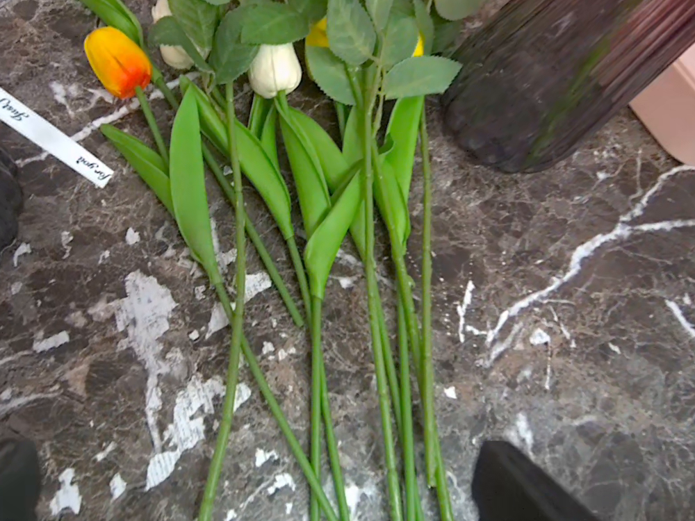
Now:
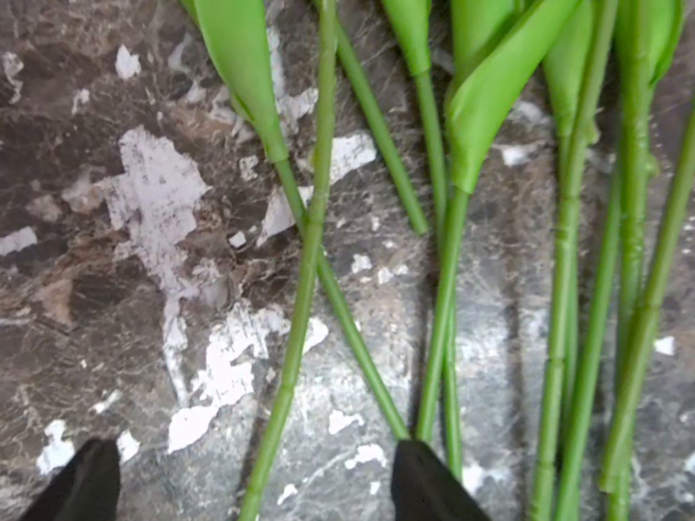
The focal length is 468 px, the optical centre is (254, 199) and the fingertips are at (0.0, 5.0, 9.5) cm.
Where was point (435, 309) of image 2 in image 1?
[313, 372]
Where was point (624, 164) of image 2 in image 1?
[398, 282]
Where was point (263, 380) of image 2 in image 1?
[211, 429]
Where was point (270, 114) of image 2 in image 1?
[211, 259]
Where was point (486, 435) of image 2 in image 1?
[356, 461]
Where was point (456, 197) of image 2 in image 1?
[314, 301]
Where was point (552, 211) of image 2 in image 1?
[371, 312]
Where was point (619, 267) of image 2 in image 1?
[408, 340]
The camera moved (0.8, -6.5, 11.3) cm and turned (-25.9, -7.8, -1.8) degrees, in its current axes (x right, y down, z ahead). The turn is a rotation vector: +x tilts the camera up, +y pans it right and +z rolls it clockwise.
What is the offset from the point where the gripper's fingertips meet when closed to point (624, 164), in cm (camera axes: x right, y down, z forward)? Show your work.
In image 1: (398, 282)
Lens distortion: small
Corrected for the turn = (398, 282) rotated by (25.9, 7.8, 1.8) degrees = (477, 71)
Shift in x = 477 − 624 = -147 px
Pixels from centre = 477 − 254 = 223 px
Depth = (focal length × move right − pixels from centre × move ahead) / shift = (468 × 0.8 − 223 × 11.3) / (-147) = (374.4 − 2519.9) / (-147) = -2145.5 / (-147) = 14.6 cm
Right of the camera = (x − centre x) × depth / focal length = (624 − 254) × 14.6 / 468 = 11.5 cm
Down from the camera = (y − centre y) × depth / focal length = (164 − 199) × 14.6 / 468 = -1.1 cm
From the fingertips = (right, down, depth) − fingertips = (11.5, -1.1, 14.6) − (0.0, 5.0, 9.5) = (11.5, -6.1, 5.1) cm
Between the fingers? no
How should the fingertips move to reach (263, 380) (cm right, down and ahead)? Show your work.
In image 1: (211, 429)
Lens distortion: small
Corrected for the turn = (211, 429) rotated by (25.9, 7.8, 1.8) degrees = (274, 200)
Shift in y = 200 − 380 = -180 px
Pixels from centre = 200 − 199 = 1 px
Depth = (focal length × move down − pixels from centre × move ahead) / shift = (468 × (-6.5) − 1 × 11.3) / (-180) = (-3042 − 11.3) / (-180) = -3053.3 / (-180) = 17.0 cm
Right of the camera ≈ 0.3 cm
Down from the camera ≈ 6.1 cm
From the fingertips = (right, down, depth) − fingertips = (0.3, 6.1, 17.0) − (0.0, 5.0, 9.5) = (0.3, 1.1, 7.5) cm
Between the fingers? no
